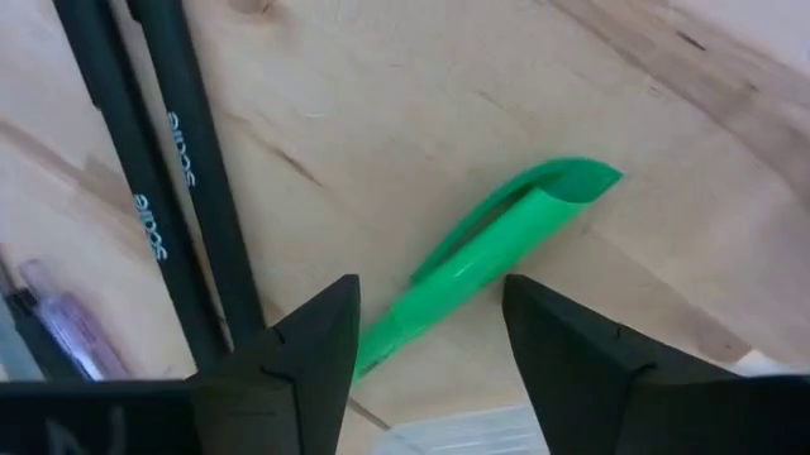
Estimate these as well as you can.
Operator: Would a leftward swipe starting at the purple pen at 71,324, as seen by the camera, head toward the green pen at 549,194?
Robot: no
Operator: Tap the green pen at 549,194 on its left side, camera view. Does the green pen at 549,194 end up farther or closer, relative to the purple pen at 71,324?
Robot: farther
